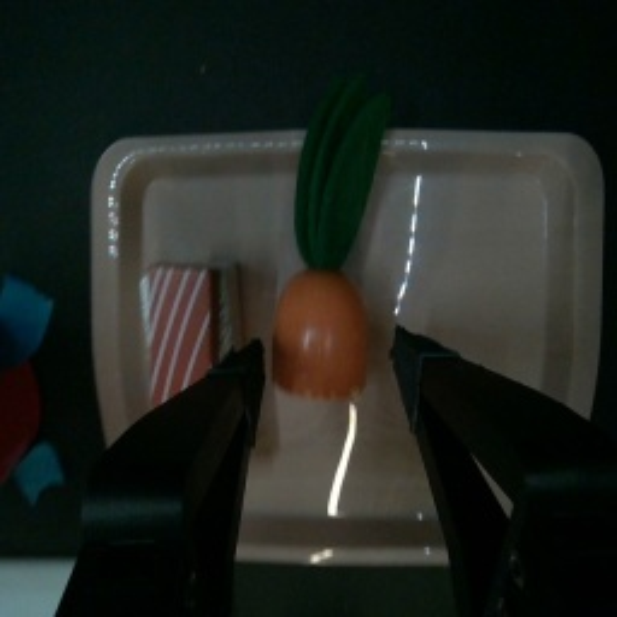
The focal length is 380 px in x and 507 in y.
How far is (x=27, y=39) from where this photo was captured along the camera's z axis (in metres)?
0.200

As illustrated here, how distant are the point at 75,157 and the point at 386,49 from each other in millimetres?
169

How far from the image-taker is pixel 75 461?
0.223 metres

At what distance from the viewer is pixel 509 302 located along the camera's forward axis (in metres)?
0.189

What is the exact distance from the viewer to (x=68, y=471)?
0.736 feet

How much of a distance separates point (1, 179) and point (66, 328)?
0.071 m

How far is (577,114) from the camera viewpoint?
181 mm

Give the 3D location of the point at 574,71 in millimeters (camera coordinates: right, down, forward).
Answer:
(127, -85, 179)

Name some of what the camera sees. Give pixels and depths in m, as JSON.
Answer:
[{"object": "pale pink plate", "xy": [509, 242], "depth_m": 0.186}]

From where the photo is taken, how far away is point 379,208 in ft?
0.620

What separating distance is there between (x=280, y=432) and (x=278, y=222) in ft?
0.278

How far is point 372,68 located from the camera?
0.186m

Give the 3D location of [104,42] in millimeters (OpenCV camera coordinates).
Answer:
(-108, -104, 196)

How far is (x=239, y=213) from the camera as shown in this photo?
0.194 m

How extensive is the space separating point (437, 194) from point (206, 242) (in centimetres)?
11.9
